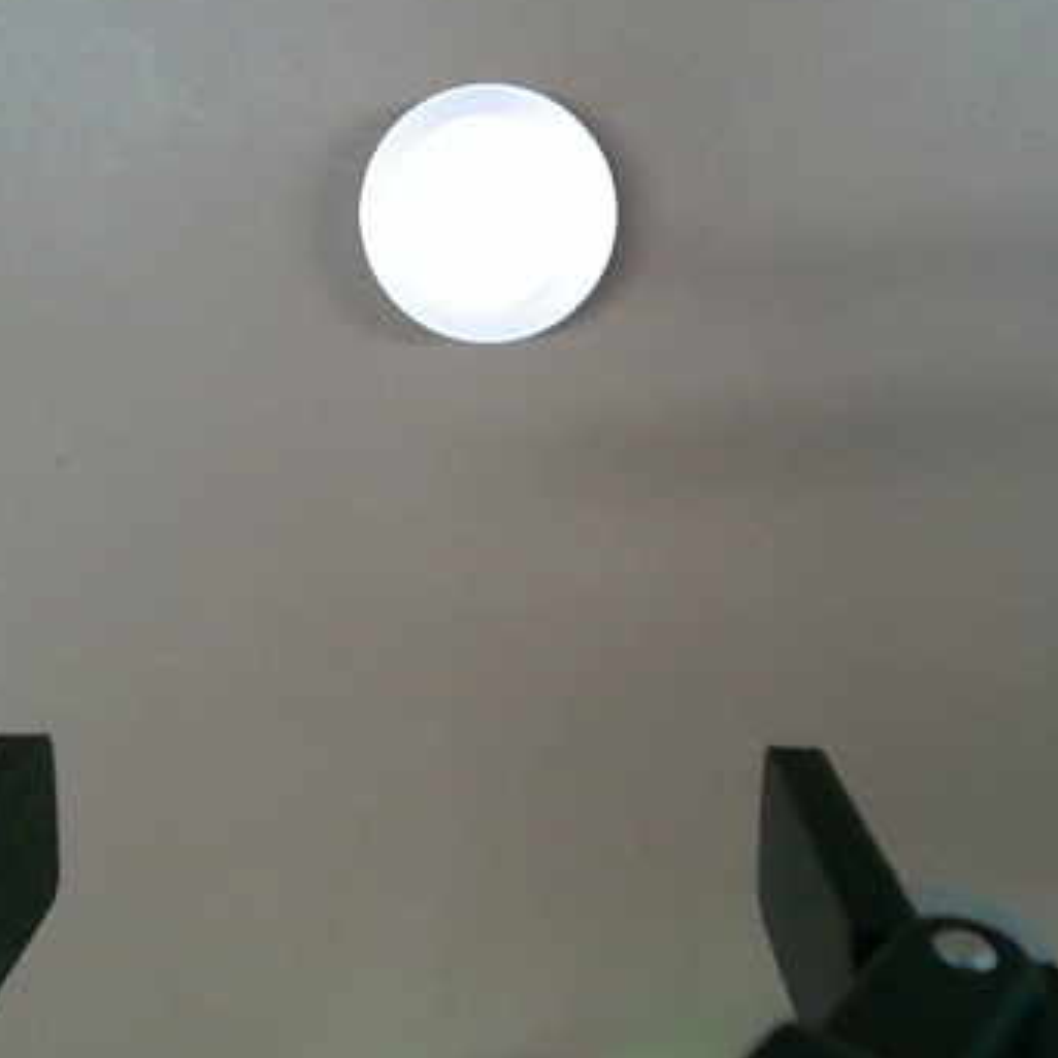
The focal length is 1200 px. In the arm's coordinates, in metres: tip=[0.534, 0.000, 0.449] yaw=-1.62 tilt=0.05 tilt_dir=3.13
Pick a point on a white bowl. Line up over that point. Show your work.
White bowl: pixel (487, 211)
Going straight down, the gripper lands at: (465, 359)
Error right in the image ≈ 0.012 m
Error up in the image ≈ 0.074 m
Image right, in the arm's axes = (cos(yaw), sin(yaw)) = (cos(-1.62), sin(-1.62)) = (-0.049, -0.999)
Image up, in the arm's axes = (-sin(yaw), cos(yaw)) = (0.999, -0.049)
Move = error right × image right + error up × image up = 0.012 × (-0.049, -0.999) + 0.074 × (0.999, -0.049) = (0.073, -0.016) m
Target = tip + move = (0.534, 0.000) + (0.073, -0.016) = (0.607, -0.016) m
Distance to move = √(0.073² + (-0.016)²) = 0.075 m
Already lined up (within 0.02 m)? 0.075 ≥ 0.02, so no
